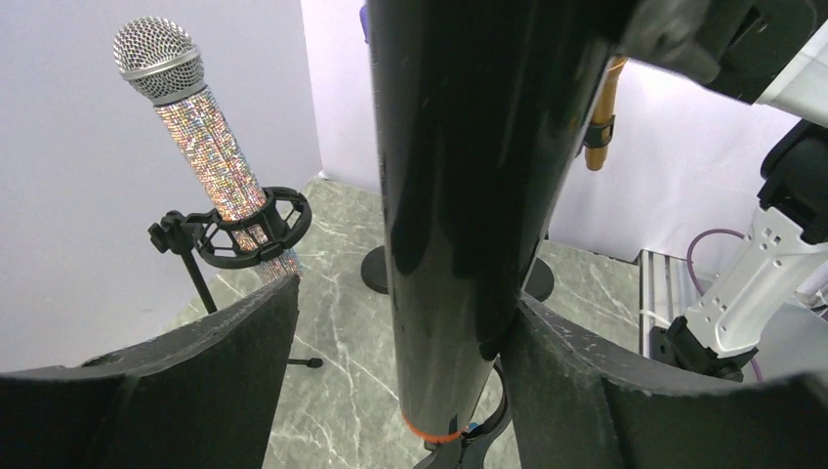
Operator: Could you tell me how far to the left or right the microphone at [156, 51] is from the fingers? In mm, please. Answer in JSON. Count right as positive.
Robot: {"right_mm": -157}
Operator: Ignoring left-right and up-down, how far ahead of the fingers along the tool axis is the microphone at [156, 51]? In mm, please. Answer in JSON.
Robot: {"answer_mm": 175}
